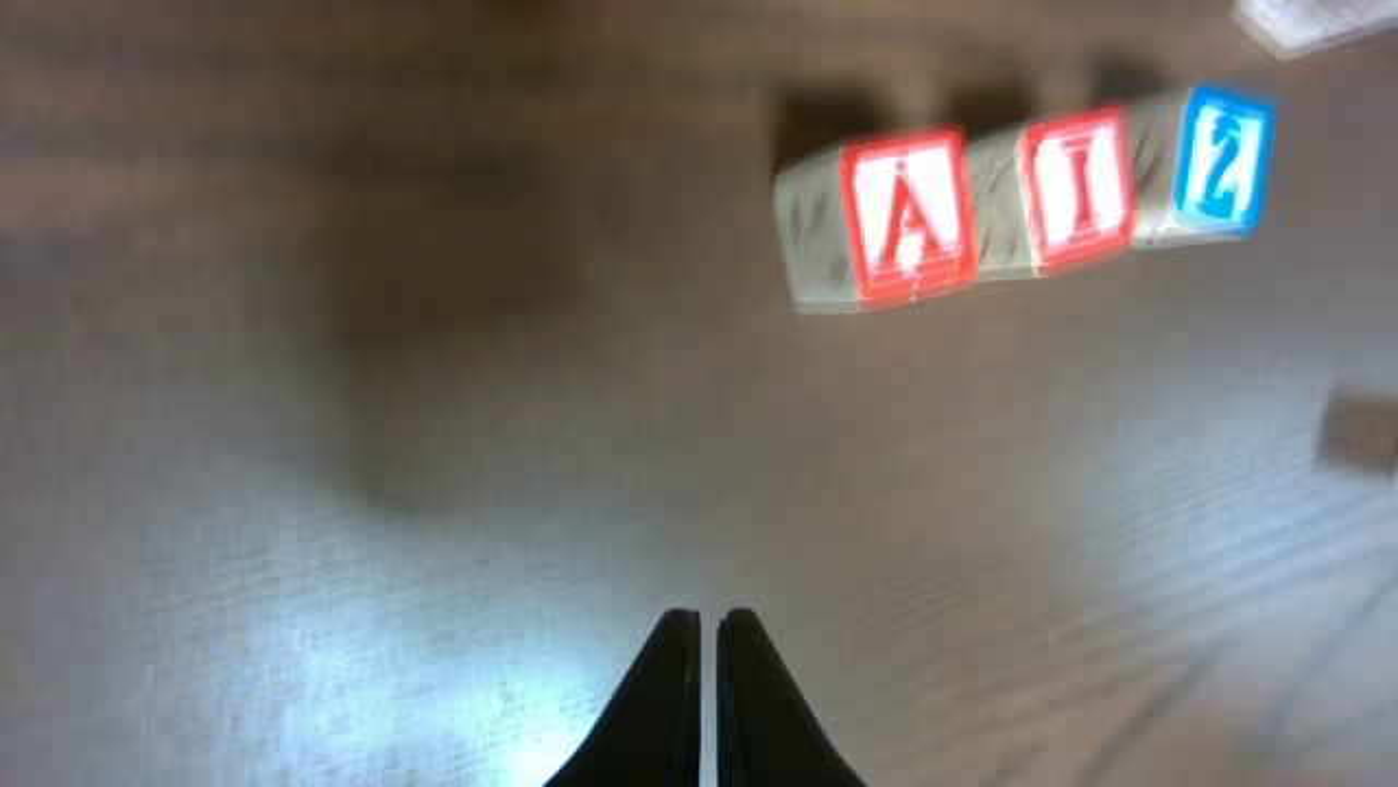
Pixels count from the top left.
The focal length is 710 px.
Quick one: is the block at (877, 226) under 2.1 cm wide? (Y/N) N.
